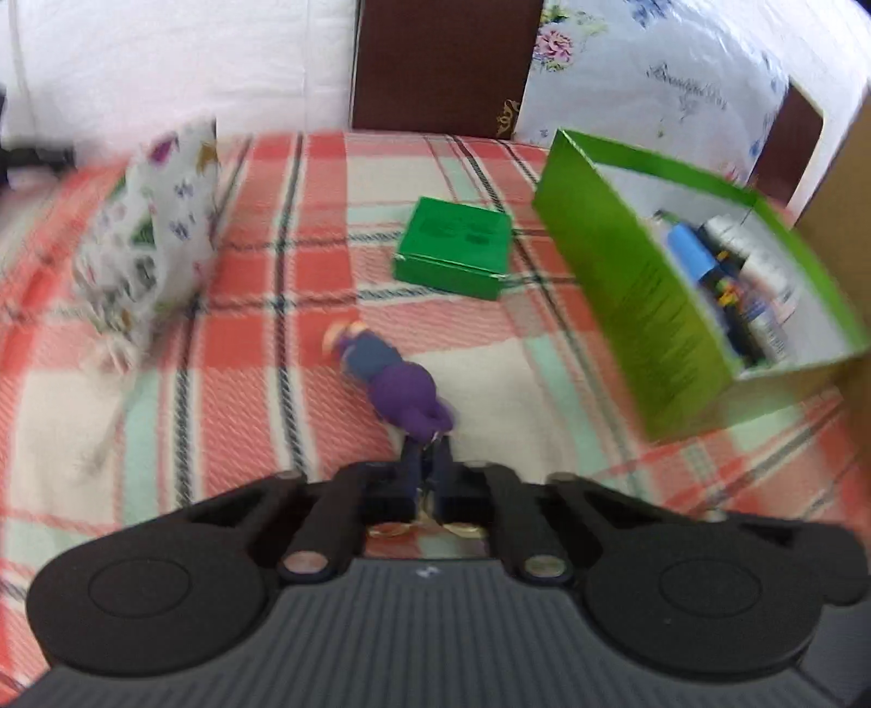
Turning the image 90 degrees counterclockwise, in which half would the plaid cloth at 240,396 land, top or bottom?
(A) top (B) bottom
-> (B) bottom
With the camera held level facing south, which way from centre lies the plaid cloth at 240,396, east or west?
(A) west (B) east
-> (B) east
